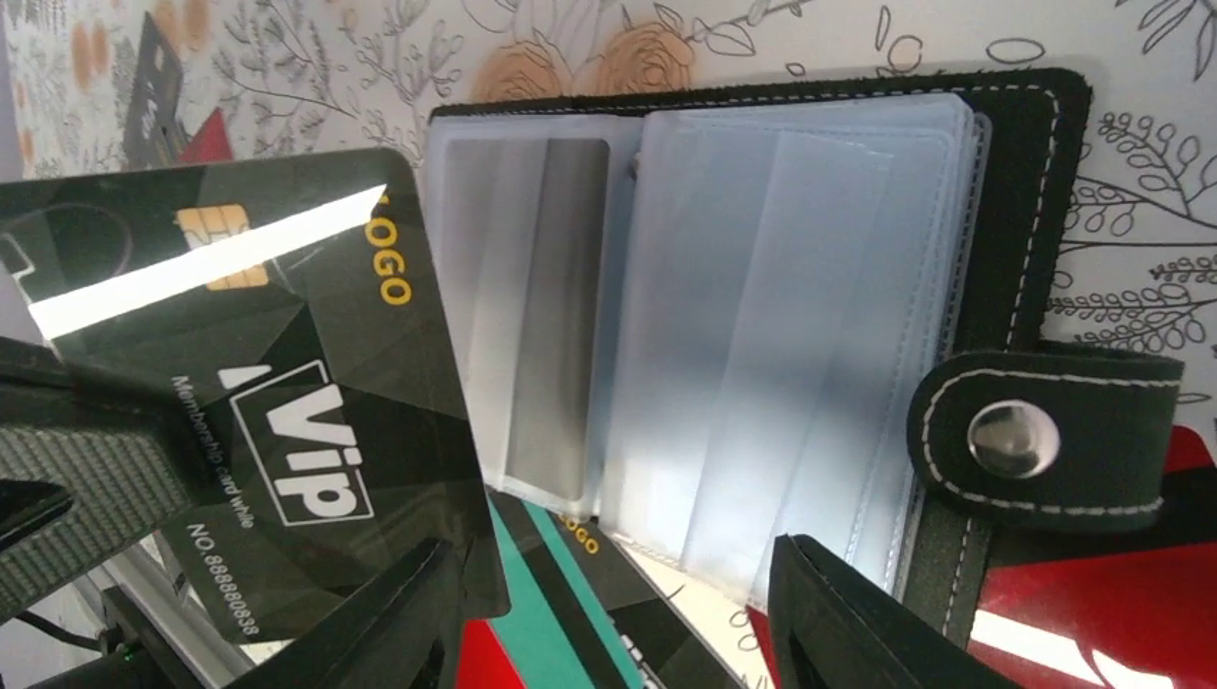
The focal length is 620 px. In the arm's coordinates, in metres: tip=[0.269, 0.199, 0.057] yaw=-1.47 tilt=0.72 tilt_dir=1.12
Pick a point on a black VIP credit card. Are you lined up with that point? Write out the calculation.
Black VIP credit card: at (226, 280)
Where the gripper would land if lowered vertically: (735, 504)
Error right in the picture ≈ -0.036 m
Error up in the picture ≈ 0.045 m
Picture right, in the arm's axes = (cos(yaw), sin(yaw)) = (cos(-1.47), sin(-1.47)) = (0.101, -0.995)
Picture up, in the arm's axes = (-sin(yaw), cos(yaw)) = (0.995, 0.101)
Move = error right × picture right + error up × picture up = -0.036 × (0.101, -0.995) + 0.045 × (0.995, 0.101) = (0.041, 0.040) m
Target = tip + move = (0.269, 0.199) + (0.041, 0.040) = (0.310, 0.239) m
Distance to move = √(0.041² + 0.040²) = 0.057 m
Lined up (within 0.02 m)? 0.057 ≥ 0.02, so no
